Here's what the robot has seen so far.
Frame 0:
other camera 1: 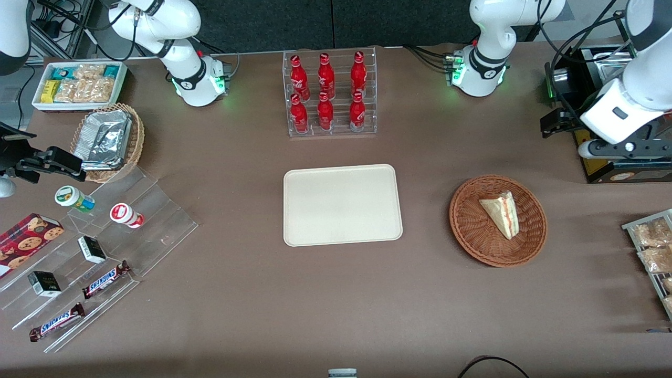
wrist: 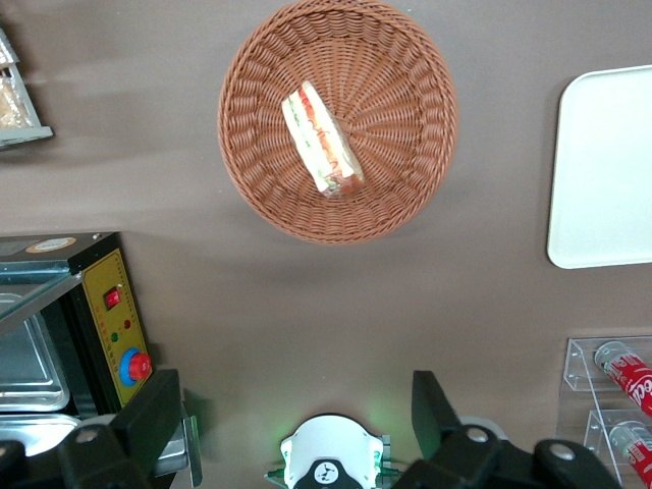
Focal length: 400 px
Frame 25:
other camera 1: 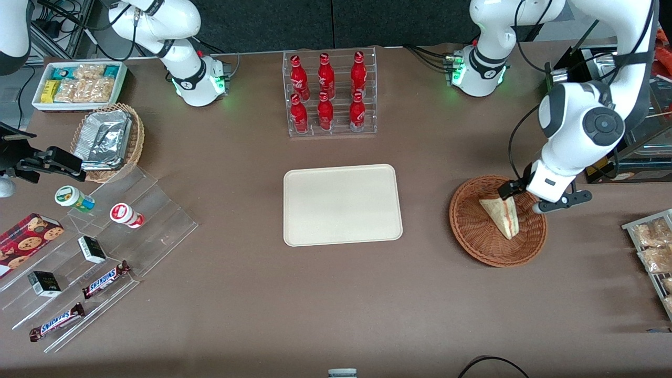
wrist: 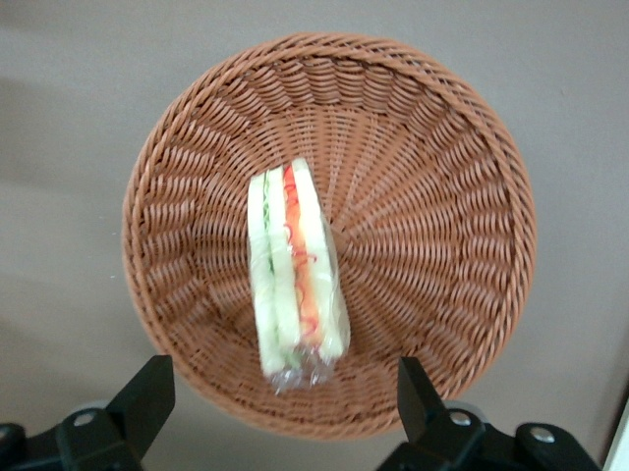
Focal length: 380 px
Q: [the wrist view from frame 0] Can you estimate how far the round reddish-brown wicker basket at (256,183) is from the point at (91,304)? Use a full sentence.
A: The round reddish-brown wicker basket at (256,183) lies at a distance from the point at (91,304) of about 27.6 centimetres.
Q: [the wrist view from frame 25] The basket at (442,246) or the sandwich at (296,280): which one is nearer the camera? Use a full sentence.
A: Comparing how far the basket at (442,246) and the sandwich at (296,280) are from the camera, the nearer is the sandwich.
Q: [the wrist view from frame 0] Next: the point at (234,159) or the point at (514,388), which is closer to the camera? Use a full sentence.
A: For the point at (234,159) versus the point at (514,388), closer to the camera is the point at (234,159).
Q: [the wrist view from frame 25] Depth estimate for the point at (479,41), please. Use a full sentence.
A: In camera coordinates, the point at (479,41) has a depth of 29.3 centimetres.
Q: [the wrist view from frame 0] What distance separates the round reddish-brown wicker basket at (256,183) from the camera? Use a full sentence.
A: The estimated depth of the round reddish-brown wicker basket at (256,183) from the camera is 52.8 centimetres.
